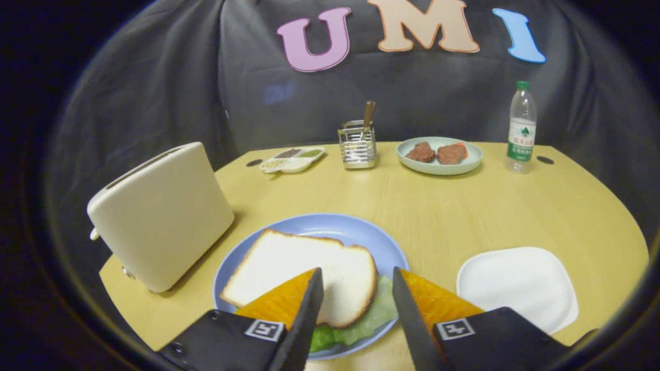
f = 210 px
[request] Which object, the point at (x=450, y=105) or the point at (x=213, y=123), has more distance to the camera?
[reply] the point at (x=213, y=123)
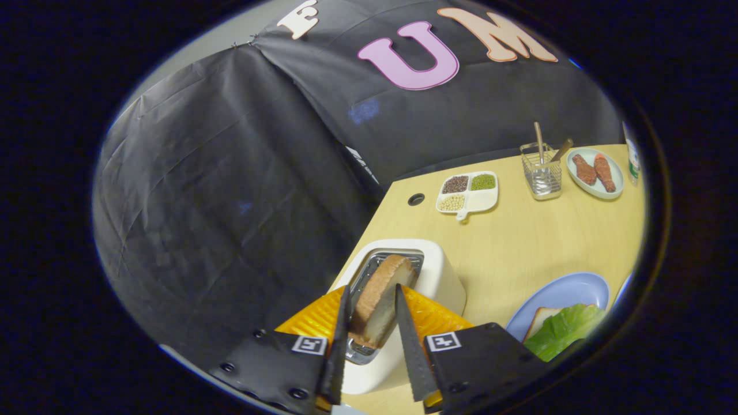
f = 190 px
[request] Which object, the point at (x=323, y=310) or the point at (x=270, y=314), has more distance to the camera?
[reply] the point at (x=270, y=314)
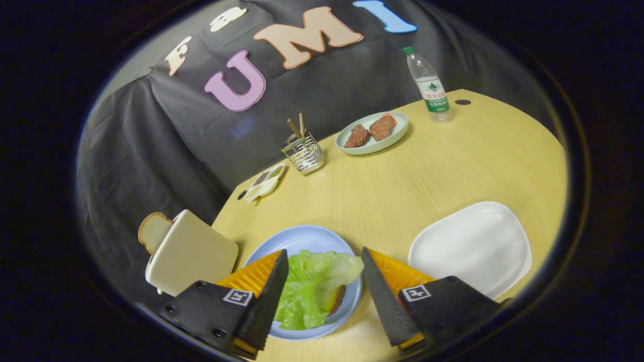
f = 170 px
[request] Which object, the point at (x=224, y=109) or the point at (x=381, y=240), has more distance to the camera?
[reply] the point at (x=224, y=109)
